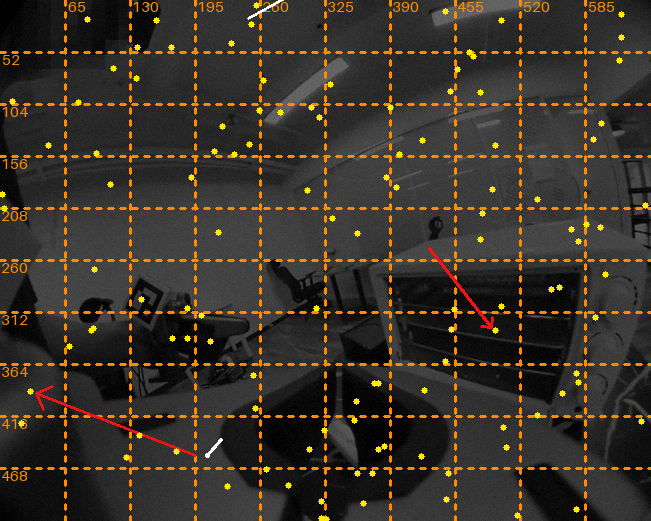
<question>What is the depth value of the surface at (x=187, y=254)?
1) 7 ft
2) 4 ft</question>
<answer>1</answer>
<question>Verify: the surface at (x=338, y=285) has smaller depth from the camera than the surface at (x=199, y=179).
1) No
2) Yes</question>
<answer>1</answer>
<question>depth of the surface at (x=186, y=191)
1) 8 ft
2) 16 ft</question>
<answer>1</answer>
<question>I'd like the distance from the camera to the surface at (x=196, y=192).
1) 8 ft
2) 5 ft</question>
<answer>1</answer>
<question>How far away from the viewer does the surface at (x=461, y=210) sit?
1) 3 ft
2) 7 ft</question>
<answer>2</answer>
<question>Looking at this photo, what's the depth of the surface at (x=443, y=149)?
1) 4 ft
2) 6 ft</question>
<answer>2</answer>
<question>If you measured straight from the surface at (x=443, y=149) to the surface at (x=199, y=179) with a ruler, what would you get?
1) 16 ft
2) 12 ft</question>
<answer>2</answer>
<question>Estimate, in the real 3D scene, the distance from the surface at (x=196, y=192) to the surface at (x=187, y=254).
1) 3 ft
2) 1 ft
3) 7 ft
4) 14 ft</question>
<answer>1</answer>
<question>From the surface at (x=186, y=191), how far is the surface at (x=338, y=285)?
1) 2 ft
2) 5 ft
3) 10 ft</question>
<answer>3</answer>
